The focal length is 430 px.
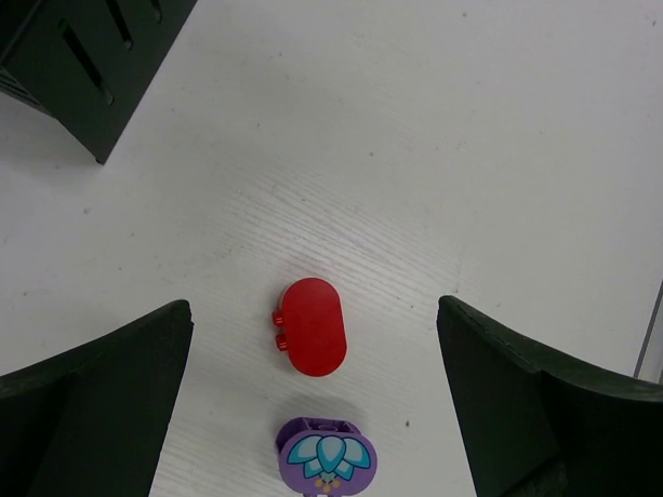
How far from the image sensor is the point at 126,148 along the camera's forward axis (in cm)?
29.1

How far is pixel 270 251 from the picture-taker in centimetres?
30.4

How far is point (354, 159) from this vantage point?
0.326m

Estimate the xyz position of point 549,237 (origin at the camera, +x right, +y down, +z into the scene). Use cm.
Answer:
(18.2, -0.9, 35.6)

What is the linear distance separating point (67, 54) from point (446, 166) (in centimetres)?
26.0

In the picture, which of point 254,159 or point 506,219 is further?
point 506,219

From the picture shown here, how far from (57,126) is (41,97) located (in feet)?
0.349

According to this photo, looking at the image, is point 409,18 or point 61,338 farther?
point 409,18

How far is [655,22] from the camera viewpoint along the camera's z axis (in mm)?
409

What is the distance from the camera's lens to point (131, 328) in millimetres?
111

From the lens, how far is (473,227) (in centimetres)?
34.1

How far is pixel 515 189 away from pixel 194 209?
0.837ft

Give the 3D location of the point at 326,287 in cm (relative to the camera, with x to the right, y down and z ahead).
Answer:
(-0.4, 2.6, 27.7)

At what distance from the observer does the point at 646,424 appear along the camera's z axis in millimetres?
51

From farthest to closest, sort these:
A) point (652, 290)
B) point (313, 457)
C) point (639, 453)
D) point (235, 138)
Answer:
point (652, 290) → point (235, 138) → point (313, 457) → point (639, 453)

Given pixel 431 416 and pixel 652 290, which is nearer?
pixel 431 416

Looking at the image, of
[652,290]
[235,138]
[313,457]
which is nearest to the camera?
[313,457]

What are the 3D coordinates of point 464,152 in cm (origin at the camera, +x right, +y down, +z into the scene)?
(10.8, -7.8, 34.7)

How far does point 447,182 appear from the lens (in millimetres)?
341

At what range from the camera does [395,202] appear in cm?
32.9

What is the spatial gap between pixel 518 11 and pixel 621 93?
0.122 meters

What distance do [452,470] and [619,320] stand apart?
0.633 feet

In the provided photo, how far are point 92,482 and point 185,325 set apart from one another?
0.199ft
